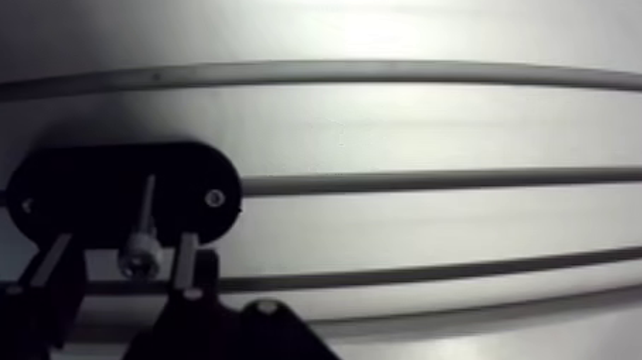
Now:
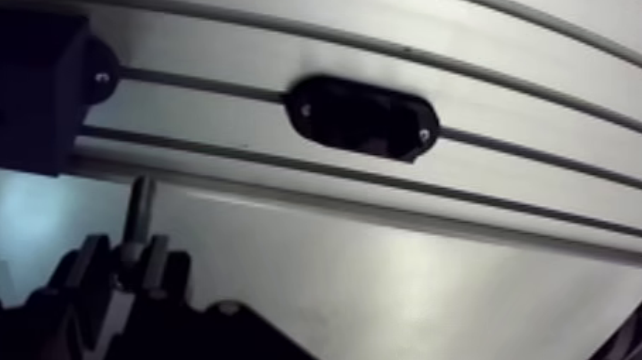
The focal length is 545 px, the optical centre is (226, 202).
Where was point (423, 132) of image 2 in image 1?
[212, 194]
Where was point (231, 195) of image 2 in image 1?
hidden
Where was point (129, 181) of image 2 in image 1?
out of view
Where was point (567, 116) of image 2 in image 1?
[470, 99]
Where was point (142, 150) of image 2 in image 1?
out of view
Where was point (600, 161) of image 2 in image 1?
[560, 158]
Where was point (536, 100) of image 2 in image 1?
[402, 89]
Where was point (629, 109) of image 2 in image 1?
[573, 55]
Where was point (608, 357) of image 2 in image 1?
out of view
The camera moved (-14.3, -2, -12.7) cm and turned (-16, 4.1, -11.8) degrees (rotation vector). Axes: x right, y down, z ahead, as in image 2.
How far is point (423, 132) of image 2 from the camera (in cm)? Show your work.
In image 1: (212, 194)
Lens distortion: too large to triangulate
Depth ≈ 34.2 cm
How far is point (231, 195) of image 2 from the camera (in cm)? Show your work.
In image 1: hidden, so can't triangulate
Depth ≈ 39.0 cm
